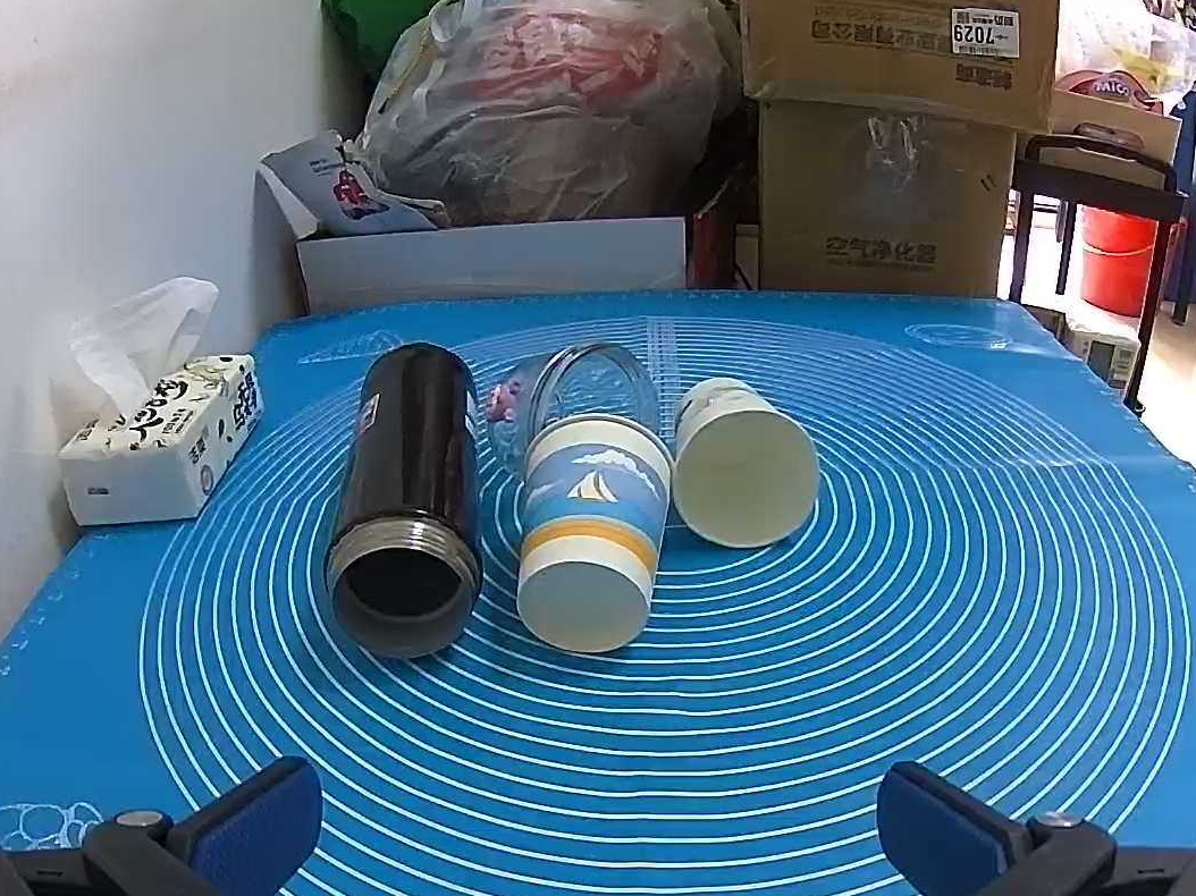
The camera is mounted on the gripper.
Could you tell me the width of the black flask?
6.1 centimeters
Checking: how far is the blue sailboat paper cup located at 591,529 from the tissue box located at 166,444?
26.2 centimeters
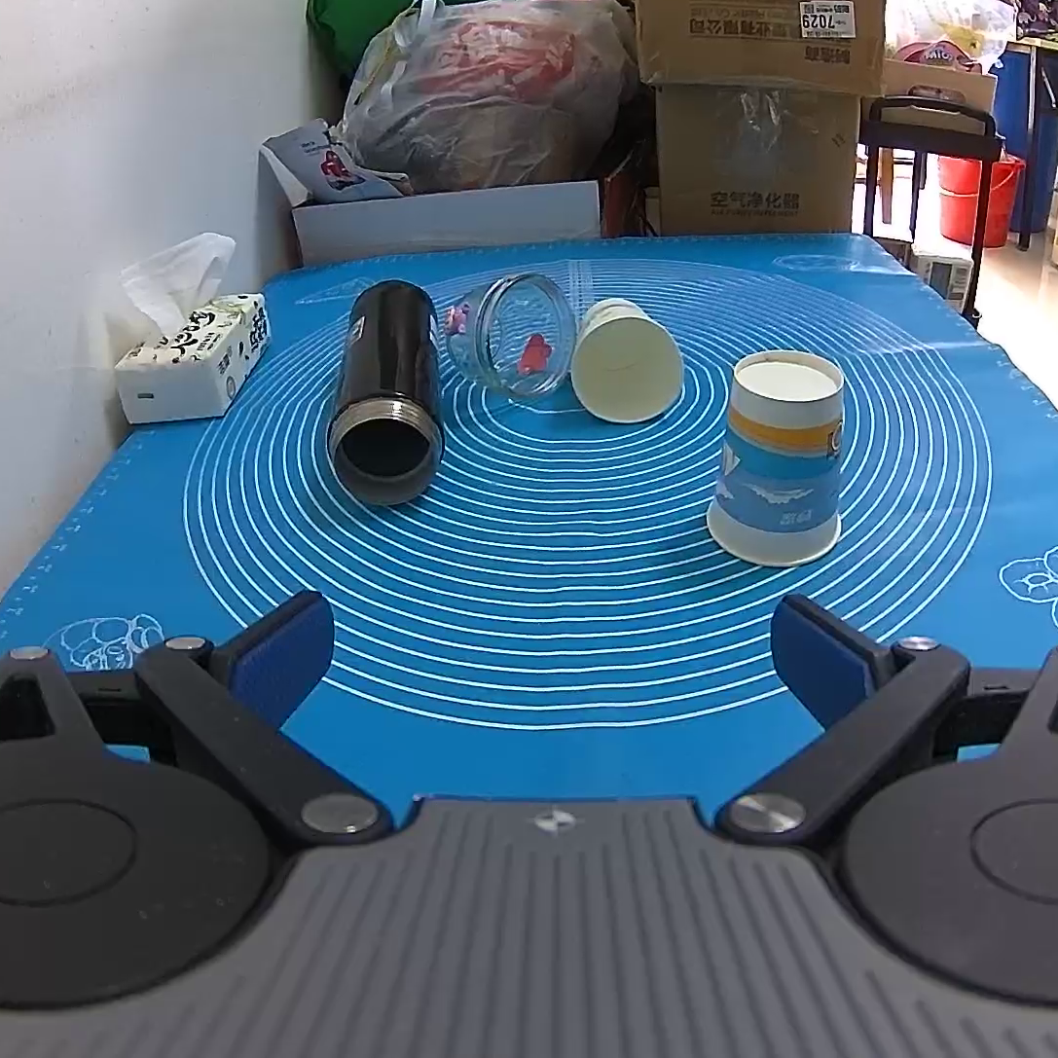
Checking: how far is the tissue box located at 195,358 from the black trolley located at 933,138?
86.1 centimeters
